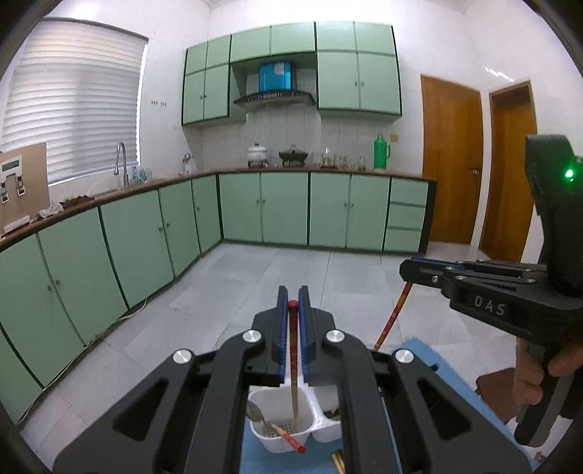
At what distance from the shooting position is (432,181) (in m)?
1.668

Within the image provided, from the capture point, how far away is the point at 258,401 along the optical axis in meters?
0.219

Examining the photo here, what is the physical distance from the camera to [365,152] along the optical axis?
2228 millimetres

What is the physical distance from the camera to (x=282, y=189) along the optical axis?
2032mm

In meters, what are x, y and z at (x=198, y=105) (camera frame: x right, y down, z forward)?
(-1.031, -1.476, 1.986)

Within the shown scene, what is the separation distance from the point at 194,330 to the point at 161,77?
2.398 meters

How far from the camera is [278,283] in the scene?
5.300ft

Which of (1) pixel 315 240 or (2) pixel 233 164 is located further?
(2) pixel 233 164

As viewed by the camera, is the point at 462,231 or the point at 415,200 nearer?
the point at 415,200

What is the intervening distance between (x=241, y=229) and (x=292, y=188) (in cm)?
69.5

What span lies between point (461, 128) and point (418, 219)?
138.0 centimetres

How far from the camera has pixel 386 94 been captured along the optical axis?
1576 mm

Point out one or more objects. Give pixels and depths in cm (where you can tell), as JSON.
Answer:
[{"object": "metal spoon", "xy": [255, 410], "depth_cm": 18.0}, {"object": "white utensil holder", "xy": [282, 423]}, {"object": "red-topped chopstick", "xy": [293, 350]}, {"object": "grey tiled floor", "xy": [255, 277], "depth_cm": 169.3}]

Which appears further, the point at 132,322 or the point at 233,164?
the point at 233,164

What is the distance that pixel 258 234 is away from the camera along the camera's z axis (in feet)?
7.415

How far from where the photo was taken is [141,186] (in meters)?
1.220

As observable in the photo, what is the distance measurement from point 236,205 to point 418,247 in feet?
6.067

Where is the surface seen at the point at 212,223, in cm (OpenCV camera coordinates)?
(-79.5, -16.2, 214.2)
